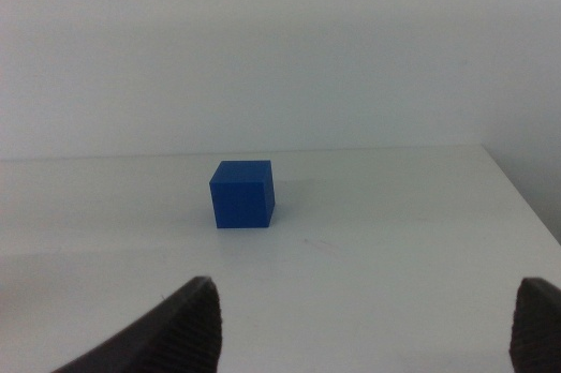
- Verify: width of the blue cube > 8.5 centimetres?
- No.
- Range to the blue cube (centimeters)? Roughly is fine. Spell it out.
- Forty-five centimetres.
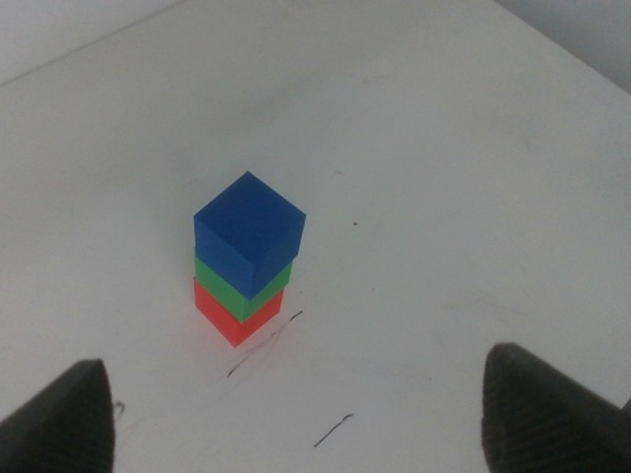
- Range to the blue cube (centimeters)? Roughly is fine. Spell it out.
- Thirty-nine centimetres.
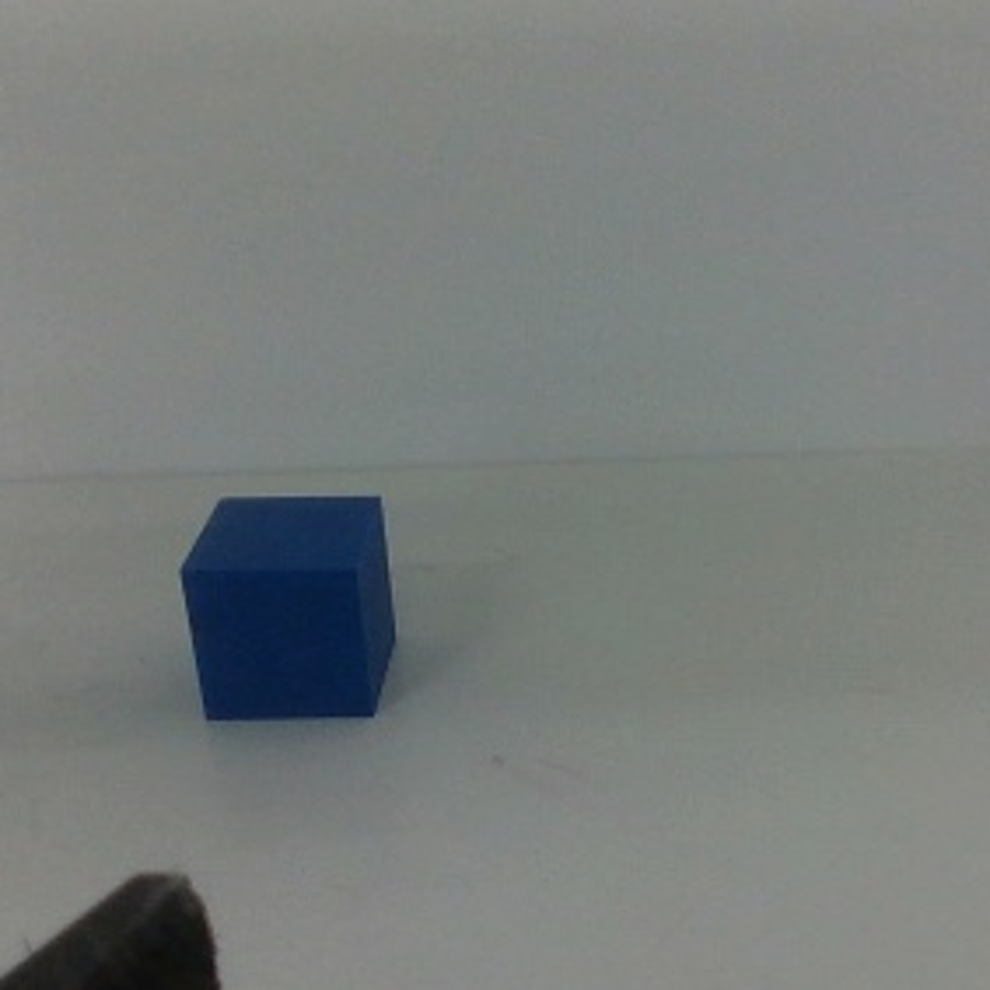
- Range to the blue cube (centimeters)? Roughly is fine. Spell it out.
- Forty-six centimetres.
